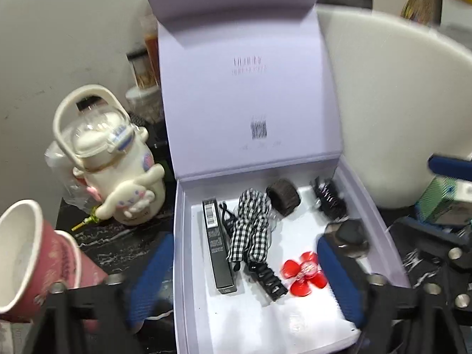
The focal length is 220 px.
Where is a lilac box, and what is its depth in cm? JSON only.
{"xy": [251, 108], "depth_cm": 25.6}
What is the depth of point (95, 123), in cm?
19.6
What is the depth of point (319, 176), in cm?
29.8
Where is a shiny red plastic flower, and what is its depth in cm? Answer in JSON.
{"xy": [306, 271], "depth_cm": 20.3}
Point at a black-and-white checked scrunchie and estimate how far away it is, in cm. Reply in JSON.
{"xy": [251, 236], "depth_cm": 21.9}
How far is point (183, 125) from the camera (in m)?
0.254
